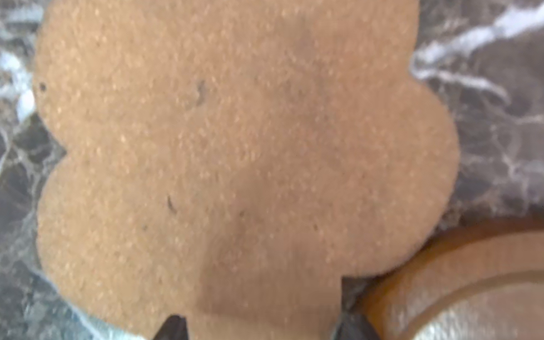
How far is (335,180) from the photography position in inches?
3.93

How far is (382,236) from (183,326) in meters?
0.054

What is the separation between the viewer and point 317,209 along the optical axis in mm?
102

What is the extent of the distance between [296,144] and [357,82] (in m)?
0.022

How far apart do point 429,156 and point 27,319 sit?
5.16 inches

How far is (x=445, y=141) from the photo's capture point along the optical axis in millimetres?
100

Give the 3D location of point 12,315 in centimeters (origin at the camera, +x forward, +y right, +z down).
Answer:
(12.5, -8.4, 4.3)

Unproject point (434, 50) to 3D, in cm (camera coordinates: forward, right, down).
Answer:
(9.8, 4.3, -3.0)

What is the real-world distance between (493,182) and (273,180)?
6.0cm

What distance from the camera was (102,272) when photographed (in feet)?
0.361

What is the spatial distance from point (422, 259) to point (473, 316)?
0.059 ft

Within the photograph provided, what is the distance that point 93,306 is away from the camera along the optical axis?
11.5 centimetres

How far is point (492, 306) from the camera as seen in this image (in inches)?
4.03

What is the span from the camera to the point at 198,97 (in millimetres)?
97

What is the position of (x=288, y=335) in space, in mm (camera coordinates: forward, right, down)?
(111, 5, 42)

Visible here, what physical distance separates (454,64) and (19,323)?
151 millimetres

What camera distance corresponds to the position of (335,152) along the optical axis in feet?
0.322

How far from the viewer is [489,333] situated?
0.105 metres
